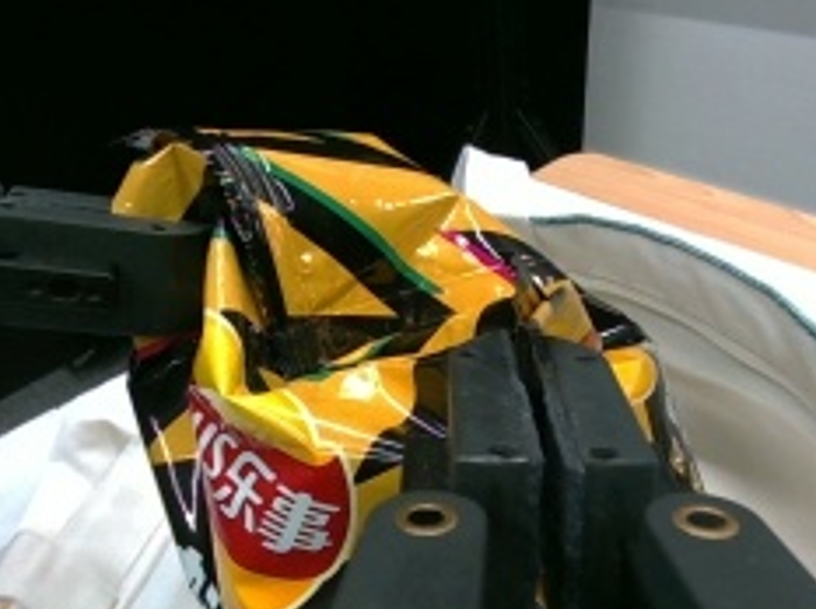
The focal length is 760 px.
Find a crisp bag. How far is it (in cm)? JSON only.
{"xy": [369, 271], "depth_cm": 15.0}
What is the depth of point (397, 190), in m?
0.16
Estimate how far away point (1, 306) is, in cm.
14.1
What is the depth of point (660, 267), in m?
0.23
